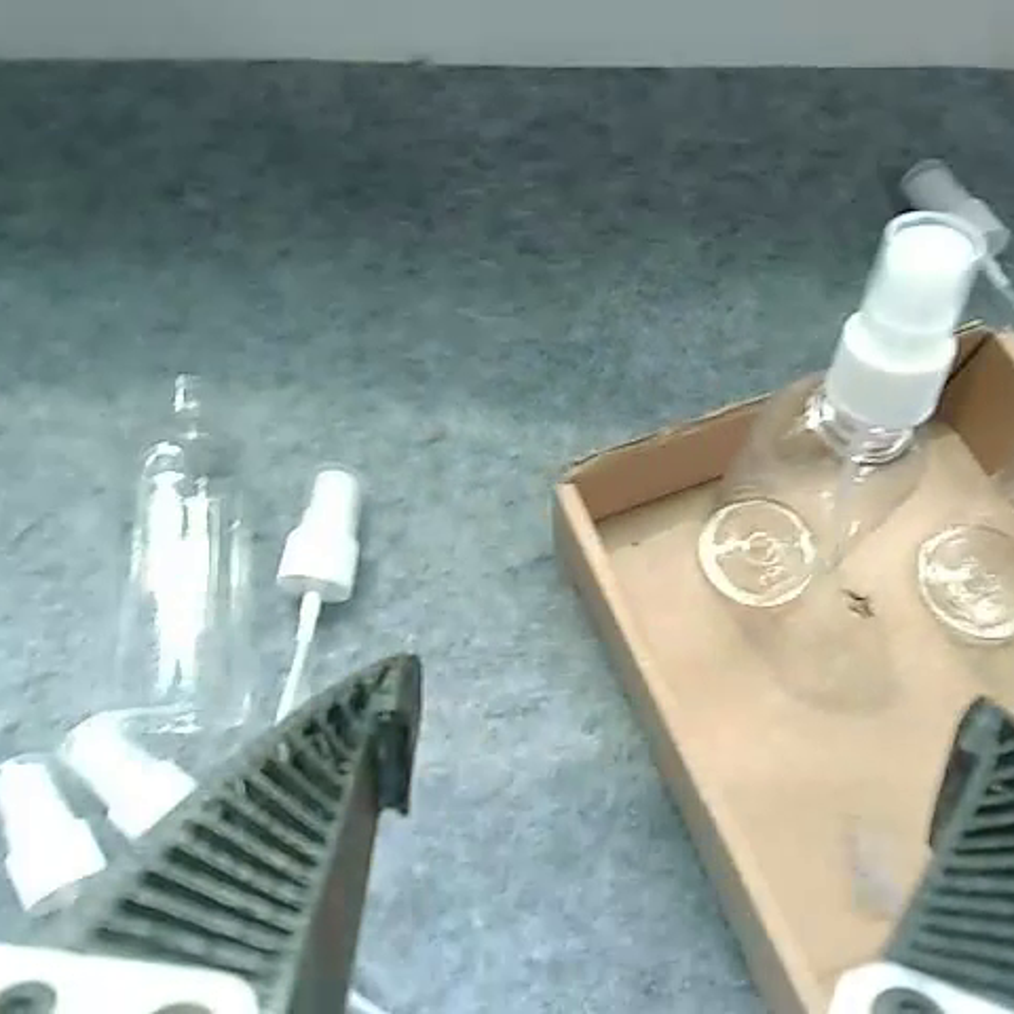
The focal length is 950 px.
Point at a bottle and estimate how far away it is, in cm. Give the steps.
Pixel: (824, 465)
Edges: (802, 380), (922, 462)
Size in the image = √((922 − 802)² + (462 − 380)²) = 145 px
Physical size ≈ 3.5 cm
Depth = focal length × physical size / size in the image = 950 × 3.5 / 145 = 22.9 cm
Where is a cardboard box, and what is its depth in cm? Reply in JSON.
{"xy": [805, 782], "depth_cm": 28.4}
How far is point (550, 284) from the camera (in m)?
0.354
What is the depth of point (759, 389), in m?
0.337
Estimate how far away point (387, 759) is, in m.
0.115
